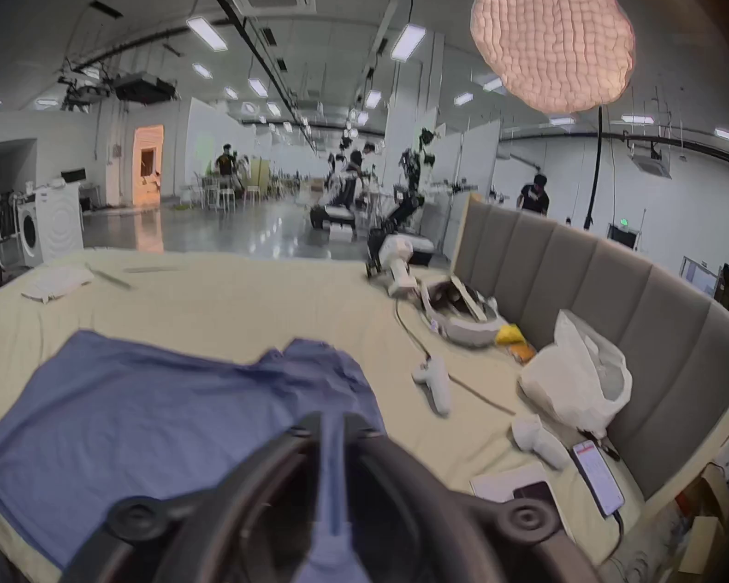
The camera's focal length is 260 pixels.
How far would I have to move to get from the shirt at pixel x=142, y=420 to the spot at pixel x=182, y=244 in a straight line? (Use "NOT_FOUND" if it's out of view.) 3.10 m
